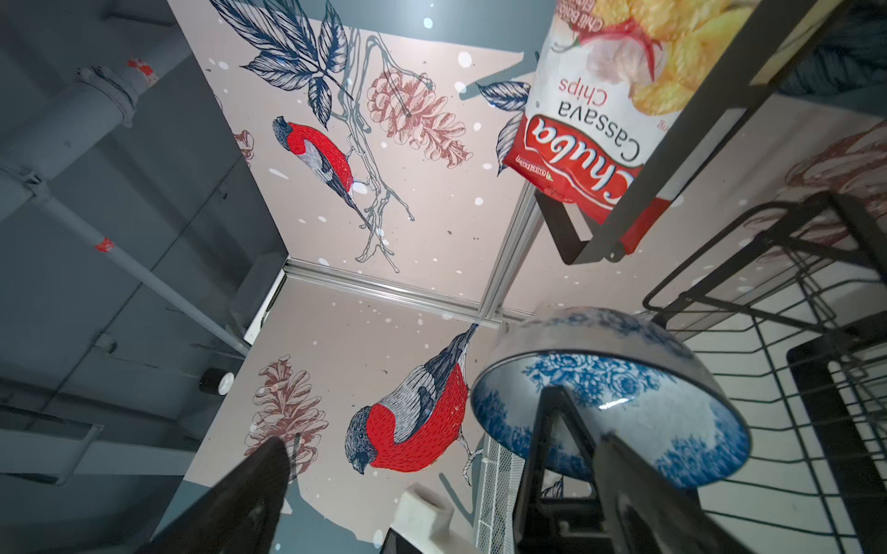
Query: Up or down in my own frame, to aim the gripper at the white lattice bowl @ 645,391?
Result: down
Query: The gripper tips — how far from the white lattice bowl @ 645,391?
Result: about 5.6 inches
